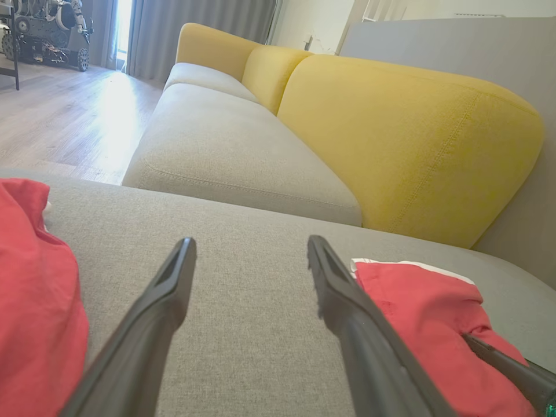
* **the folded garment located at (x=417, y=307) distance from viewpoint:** 245mm.
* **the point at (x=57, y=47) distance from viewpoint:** 2386mm.
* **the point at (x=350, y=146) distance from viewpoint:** 899mm.
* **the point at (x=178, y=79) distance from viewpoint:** 1608mm.
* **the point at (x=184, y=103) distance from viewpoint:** 955mm.
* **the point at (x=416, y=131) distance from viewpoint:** 682mm.
